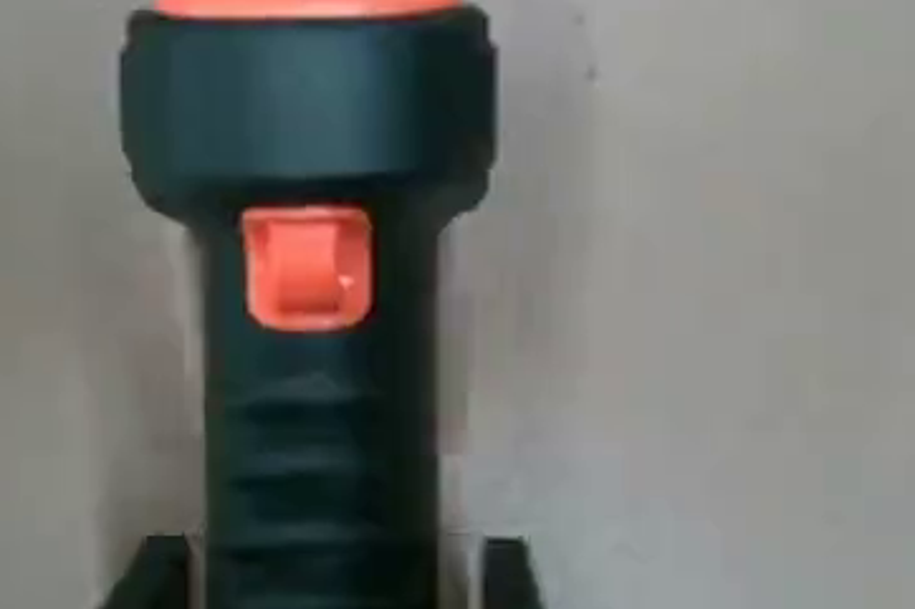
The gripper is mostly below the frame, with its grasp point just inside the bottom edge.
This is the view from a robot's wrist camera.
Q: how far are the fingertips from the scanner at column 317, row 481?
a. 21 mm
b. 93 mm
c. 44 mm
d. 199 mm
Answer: c.
